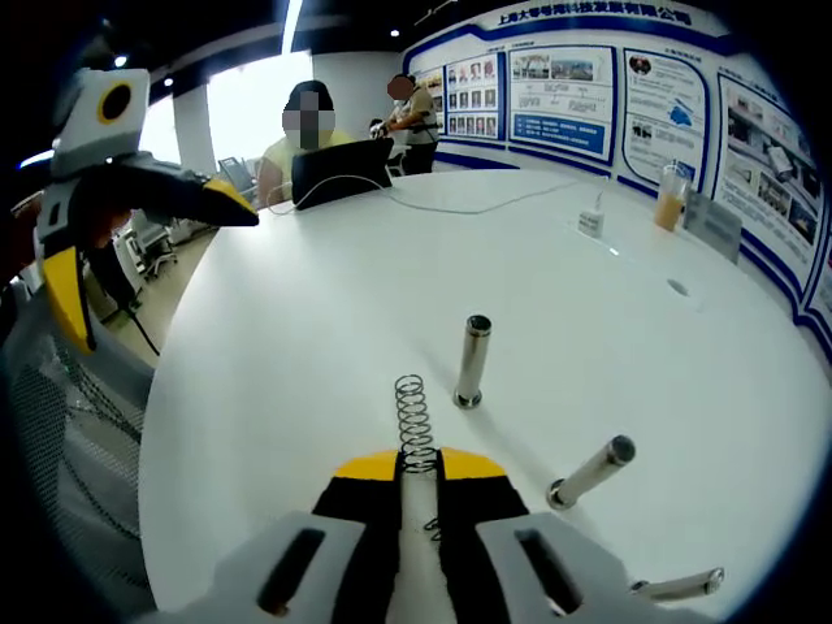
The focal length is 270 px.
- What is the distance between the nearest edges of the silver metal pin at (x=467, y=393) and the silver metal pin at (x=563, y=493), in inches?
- 2.5 in
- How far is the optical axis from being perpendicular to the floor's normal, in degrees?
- 38 degrees
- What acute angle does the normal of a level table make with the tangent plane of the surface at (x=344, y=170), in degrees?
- 13 degrees
